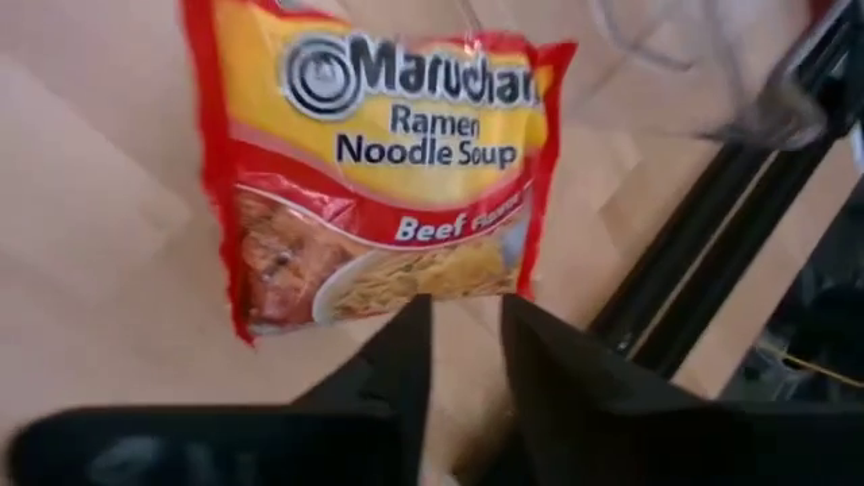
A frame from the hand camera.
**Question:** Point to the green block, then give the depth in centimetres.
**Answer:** I can't tell, because I don't see any green block.

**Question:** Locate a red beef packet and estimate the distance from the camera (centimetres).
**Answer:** [385, 176], 15 centimetres

